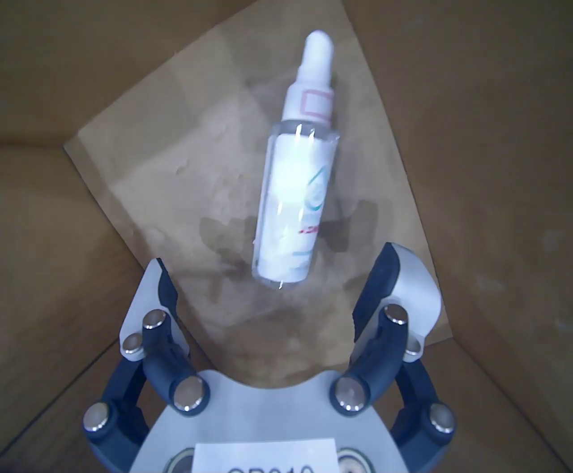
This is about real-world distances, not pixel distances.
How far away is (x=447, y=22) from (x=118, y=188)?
0.205 metres

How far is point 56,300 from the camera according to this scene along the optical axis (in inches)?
4.68

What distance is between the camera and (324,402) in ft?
0.189

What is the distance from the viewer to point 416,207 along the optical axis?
0.150m

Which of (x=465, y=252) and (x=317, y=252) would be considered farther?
(x=317, y=252)

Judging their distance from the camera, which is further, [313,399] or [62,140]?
[62,140]

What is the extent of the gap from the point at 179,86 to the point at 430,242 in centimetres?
20.5

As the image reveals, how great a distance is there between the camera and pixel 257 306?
0.186 meters

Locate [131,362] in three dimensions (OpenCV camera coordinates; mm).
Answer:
(-54, 46, 78)

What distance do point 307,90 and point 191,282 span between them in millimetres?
162

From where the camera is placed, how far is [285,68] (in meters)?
0.130

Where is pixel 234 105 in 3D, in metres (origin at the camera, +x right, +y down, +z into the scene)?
(-0.028, -0.086, 0.138)

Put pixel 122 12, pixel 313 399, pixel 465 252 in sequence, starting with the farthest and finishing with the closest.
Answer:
pixel 465 252 > pixel 122 12 > pixel 313 399

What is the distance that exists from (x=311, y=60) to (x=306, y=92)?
0.015 metres

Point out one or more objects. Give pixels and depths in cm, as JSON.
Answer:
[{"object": "white dropper bottle", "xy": [294, 197], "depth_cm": 10.1}, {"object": "cardboard box", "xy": [493, 133], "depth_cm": 6.5}, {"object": "lighter paper sheet", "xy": [157, 148], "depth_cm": 15.0}]

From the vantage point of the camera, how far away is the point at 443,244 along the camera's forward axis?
0.136 m

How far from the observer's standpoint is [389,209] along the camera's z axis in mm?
152

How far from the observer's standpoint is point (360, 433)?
0.052m
